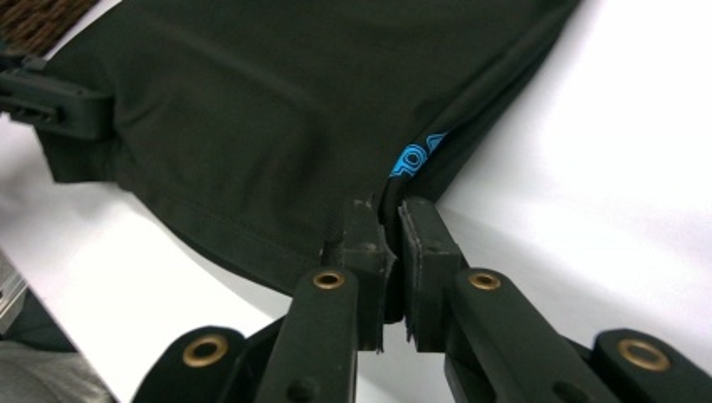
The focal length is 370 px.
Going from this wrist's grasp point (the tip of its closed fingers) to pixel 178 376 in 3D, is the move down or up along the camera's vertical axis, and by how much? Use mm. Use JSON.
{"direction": "down", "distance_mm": 17}

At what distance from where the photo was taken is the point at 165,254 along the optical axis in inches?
6.74

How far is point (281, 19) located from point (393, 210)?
140 millimetres

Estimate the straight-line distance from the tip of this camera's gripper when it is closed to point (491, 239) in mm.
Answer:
42

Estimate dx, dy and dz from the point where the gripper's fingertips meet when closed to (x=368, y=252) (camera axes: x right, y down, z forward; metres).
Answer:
(-0.006, 0.004, -0.037)

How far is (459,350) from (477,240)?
6.5 cm

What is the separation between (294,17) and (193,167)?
92 millimetres

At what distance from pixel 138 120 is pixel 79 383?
16.5cm

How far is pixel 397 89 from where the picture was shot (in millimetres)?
145

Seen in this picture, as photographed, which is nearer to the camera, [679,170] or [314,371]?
[314,371]

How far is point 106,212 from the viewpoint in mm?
197

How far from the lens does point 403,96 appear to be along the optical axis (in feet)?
0.463

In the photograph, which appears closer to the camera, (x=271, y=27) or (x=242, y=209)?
(x=242, y=209)

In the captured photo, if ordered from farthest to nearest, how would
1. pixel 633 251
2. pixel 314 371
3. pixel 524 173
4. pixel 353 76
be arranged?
1. pixel 353 76
2. pixel 524 173
3. pixel 633 251
4. pixel 314 371

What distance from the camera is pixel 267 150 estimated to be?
154mm

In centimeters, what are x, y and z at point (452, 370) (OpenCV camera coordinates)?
(1.9, 3.3, 7.0)

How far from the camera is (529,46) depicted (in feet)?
0.437

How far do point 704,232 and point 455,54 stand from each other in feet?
0.324

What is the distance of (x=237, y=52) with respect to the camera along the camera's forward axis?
0.183m

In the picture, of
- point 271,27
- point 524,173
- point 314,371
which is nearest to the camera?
point 314,371

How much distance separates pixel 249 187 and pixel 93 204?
0.118m

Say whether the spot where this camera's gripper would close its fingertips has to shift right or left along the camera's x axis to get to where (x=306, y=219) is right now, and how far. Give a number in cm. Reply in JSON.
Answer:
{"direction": "left", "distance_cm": 2.6}

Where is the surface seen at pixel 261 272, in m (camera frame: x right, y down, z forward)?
(-0.034, 0.026, 0.131)

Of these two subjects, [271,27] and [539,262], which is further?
[271,27]

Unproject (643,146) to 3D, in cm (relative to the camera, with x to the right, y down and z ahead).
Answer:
(9.8, -1.8, 12.3)

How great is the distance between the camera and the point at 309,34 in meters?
0.176

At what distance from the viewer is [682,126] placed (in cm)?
12.2
